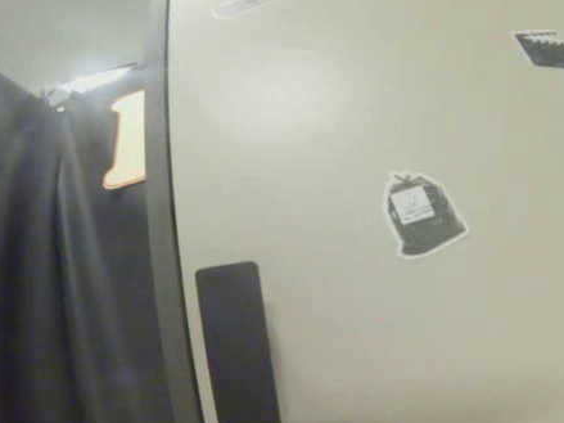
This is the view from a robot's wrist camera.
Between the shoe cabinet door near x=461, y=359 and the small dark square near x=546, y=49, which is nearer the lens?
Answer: Pretty sure it's the shoe cabinet door.
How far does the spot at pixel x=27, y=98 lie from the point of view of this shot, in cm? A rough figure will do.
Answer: The spot at pixel x=27, y=98 sits about 100 centimeters away.
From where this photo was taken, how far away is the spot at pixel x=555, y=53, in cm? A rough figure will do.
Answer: Somewhere near 23 centimeters.
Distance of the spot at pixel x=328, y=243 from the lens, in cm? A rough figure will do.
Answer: About 22 centimeters from the camera.
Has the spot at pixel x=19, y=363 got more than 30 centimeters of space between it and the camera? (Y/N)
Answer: Y
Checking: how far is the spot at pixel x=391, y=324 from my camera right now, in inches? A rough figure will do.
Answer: Estimated at 8 inches.
